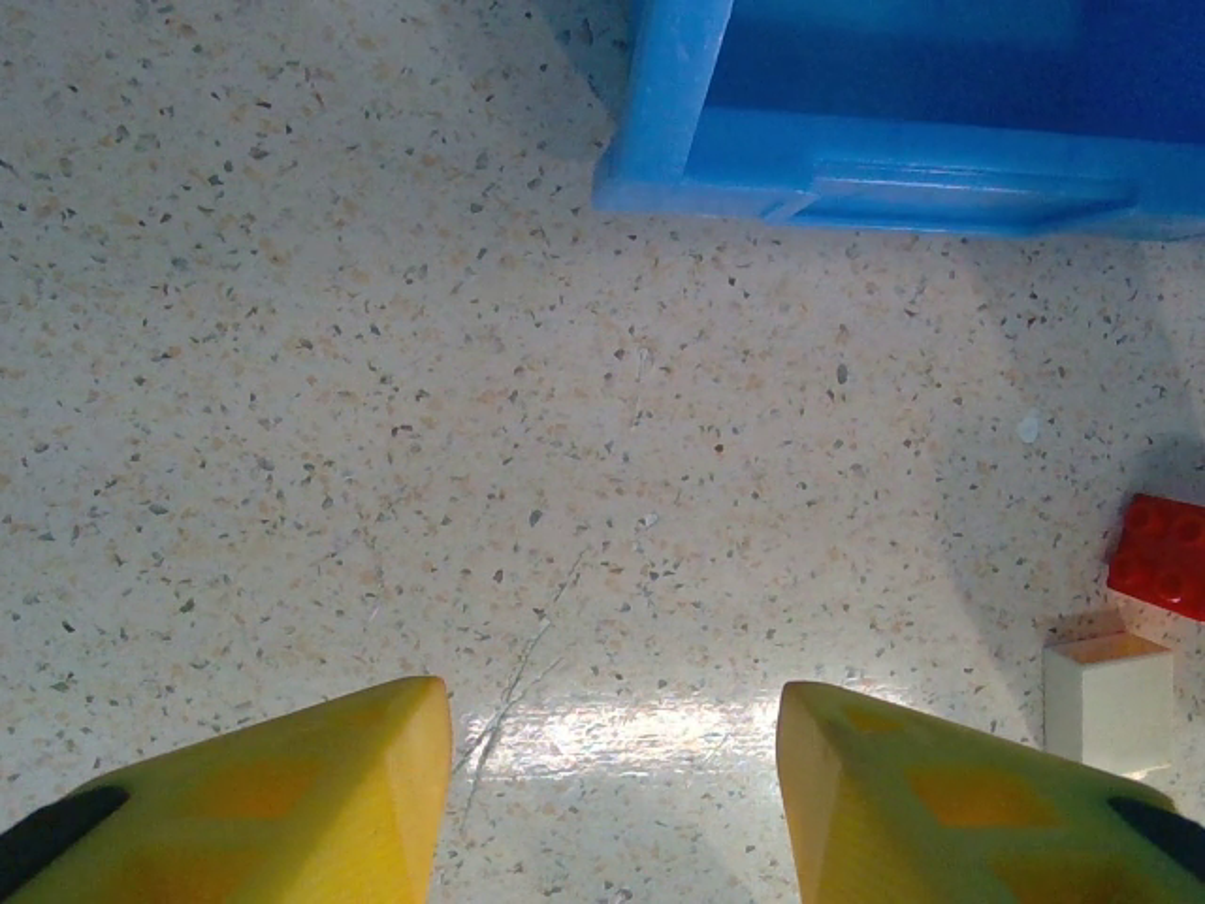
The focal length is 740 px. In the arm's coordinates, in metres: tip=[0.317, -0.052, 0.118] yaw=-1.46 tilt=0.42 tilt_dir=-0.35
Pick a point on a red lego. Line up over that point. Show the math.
Red lego: pixel (1156, 565)
Going straight down, the gripper lands at: (537, 540)
Offset right in the picture ≈ 0.181 m
Offset up in the picture ≈ -0.012 m
Picture right, in the arm's axes = (cos(yaw), sin(yaw)) = (cos(-1.46), sin(-1.46)) = (0.111, -0.994)
Picture up, in the arm's axes = (-sin(yaw), cos(yaw)) = (0.994, 0.111)
Move = offset right × picture right + offset up × picture up = 0.181 × (0.111, -0.994) + (-0.012) × (0.994, 0.111) = (0.008, -0.181) m
Target = tip + move = (0.317, -0.052) + (0.008, -0.181) = (0.325, -0.233) m
Length of the move = √(0.008² + (-0.181)²) = 0.181 m
Lined up before the move (within 0.02 m)? 0.181 ≥ 0.02, so no
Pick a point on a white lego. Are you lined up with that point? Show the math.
White lego: pixel (1106, 682)
Going straight down, the gripper lands at: (537, 540)
Offset right in the picture ≈ 0.168 m
Offset up in the picture ≈ -0.047 m
Picture right, in the arm's axes = (cos(yaw), sin(yaw)) = (cos(-1.46), sin(-1.46)) = (0.111, -0.994)
Picture up, in the arm's axes = (-sin(yaw), cos(yaw)) = (0.994, 0.111)
Move = offset right × picture right + offset up × picture up = 0.168 × (0.111, -0.994) + (-0.047) × (0.994, 0.111) = (-0.028, -0.172) m
Target = tip + move = (0.317, -0.052) + (-0.028, -0.172) = (0.289, -0.224) m
Length of the move = √((-0.028)² + (-0.172)²) = 0.174 m
Lined up (within 0.02 m)? 0.174 ≥ 0.02, so no
